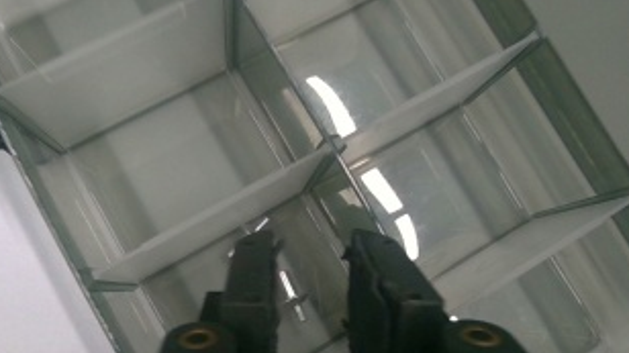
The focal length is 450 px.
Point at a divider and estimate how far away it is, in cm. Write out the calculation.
Pixel: (280, 186)
Edge pixels: (107, 281), (333, 157)
Apparent span = sqrt((333 - 107)^2 + (281 - 157)^2) = 258 px
True span: about 6.3 cm
Distance = focal length * true span / apparent span = 450 * 6.3 / 258 = 11.0 cm
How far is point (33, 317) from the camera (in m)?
0.14
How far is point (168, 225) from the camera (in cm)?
14.3
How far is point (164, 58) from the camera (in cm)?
12.3
